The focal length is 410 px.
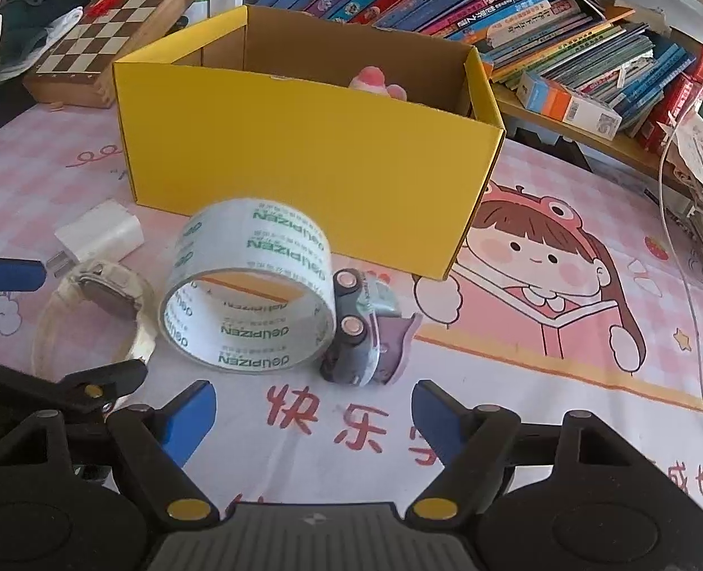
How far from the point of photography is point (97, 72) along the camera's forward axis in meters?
0.36

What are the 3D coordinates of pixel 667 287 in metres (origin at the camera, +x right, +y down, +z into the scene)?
(0.332, 0.001, 0.347)

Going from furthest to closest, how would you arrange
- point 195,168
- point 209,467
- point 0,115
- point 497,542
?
point 0,115
point 195,168
point 209,467
point 497,542

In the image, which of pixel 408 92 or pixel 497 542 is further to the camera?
pixel 408 92

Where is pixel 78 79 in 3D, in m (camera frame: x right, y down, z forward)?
(-0.305, -0.239, 0.361)

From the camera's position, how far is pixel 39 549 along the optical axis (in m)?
0.03

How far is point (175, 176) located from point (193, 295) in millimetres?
100

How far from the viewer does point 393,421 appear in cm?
21.3

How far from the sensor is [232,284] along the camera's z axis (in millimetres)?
256

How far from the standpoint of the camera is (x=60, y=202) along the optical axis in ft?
0.93

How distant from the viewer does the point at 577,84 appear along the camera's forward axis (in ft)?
1.59

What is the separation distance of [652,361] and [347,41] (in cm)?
40.2

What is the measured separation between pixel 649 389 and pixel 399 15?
52.7cm

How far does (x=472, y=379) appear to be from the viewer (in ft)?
0.79

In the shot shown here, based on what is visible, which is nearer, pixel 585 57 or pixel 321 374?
pixel 321 374

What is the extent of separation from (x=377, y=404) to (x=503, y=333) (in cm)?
10.6

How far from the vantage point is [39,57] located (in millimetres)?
379

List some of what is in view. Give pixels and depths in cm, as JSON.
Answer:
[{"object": "tape roll", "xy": [250, 290], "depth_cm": 25.6}, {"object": "small toy car", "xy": [360, 333], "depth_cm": 19.5}, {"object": "pink plush", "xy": [373, 82], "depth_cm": 32.9}]
